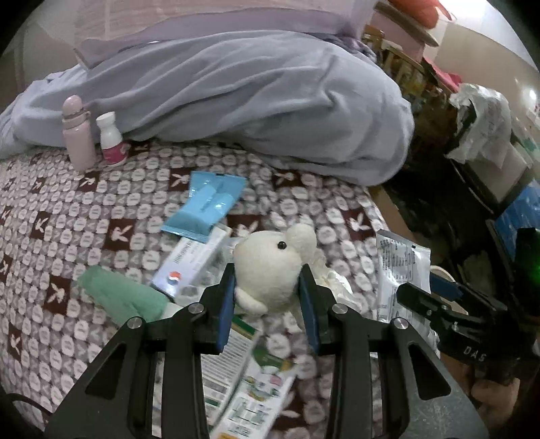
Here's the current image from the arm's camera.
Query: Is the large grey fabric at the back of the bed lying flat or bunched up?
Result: It is bunched up in folds.
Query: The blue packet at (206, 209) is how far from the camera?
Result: 26.0 cm
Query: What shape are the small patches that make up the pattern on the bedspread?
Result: They are roughly square.
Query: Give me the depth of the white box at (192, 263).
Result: 22.8 cm
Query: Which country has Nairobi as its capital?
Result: Kenya
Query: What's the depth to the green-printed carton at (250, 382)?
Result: 13.7 cm
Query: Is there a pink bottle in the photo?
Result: Yes, there is a pink bottle towards the back left.
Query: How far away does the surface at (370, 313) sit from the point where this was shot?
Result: 21.6 cm
